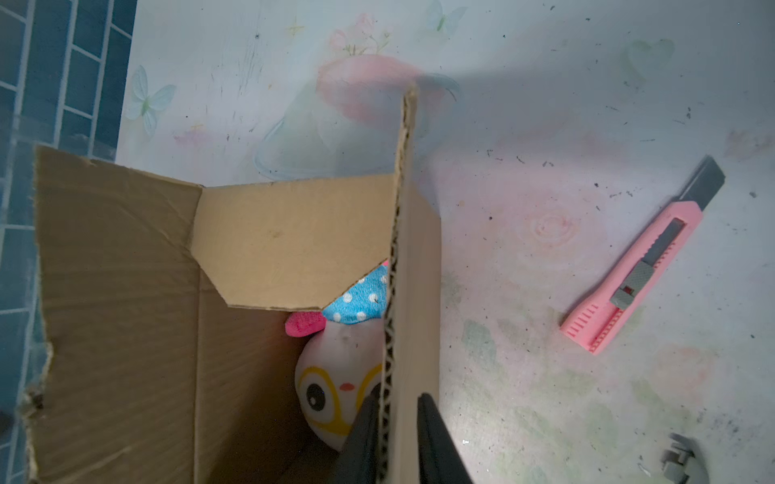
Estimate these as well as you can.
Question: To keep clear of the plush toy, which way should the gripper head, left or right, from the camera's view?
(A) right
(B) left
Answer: (A)

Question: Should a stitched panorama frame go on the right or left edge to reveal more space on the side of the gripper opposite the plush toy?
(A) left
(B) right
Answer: (B)

